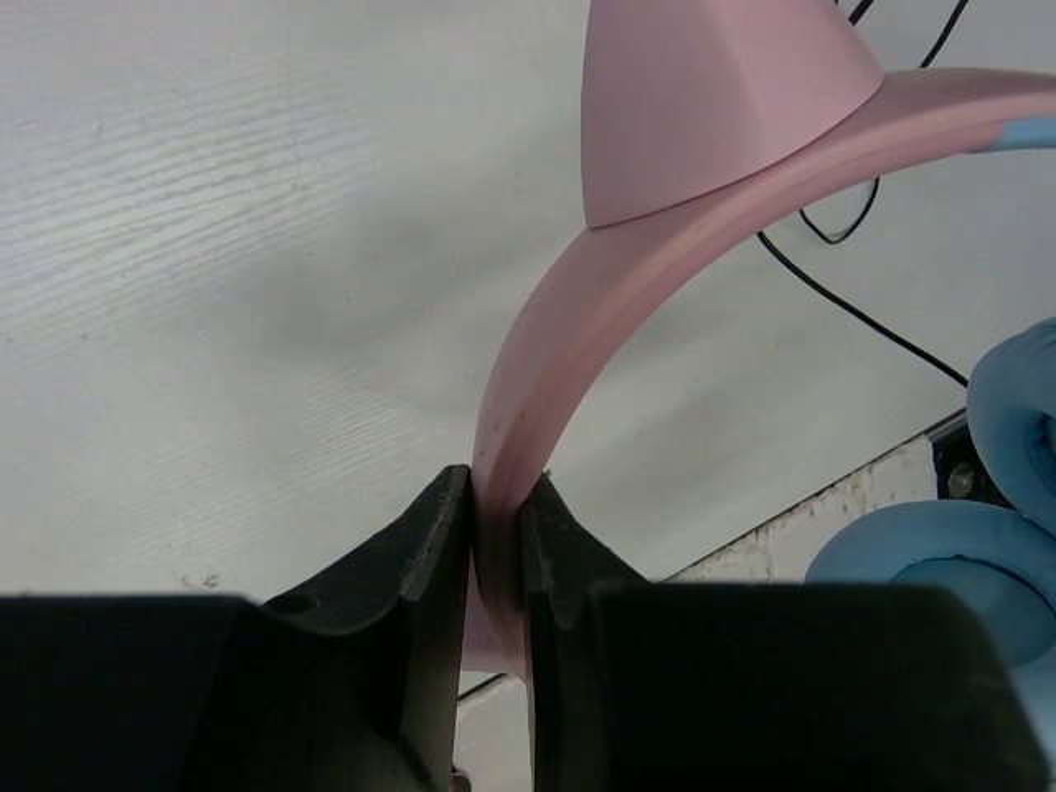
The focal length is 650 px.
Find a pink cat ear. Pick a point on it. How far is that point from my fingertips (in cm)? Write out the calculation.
Where the fingertips would meet: pixel (497, 479), depth ~ 14.9 cm
Pink cat ear: pixel (702, 89), depth ~ 9.1 cm
Forward = object depth - fingertip depth = 9.1 - 14.9 = -5.8 cm
Right of the fingertips ~ 3.1 cm
Down from the fingertips ~ -6.2 cm
Total distance = sqrt(forward**2 + right**2 + down**2) = sqrt((-5.8)**2 + 3.1**2 + (-6.2)**2) = 9.0 cm
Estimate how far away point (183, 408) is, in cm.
29.8
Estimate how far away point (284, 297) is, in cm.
30.2
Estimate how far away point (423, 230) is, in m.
0.317
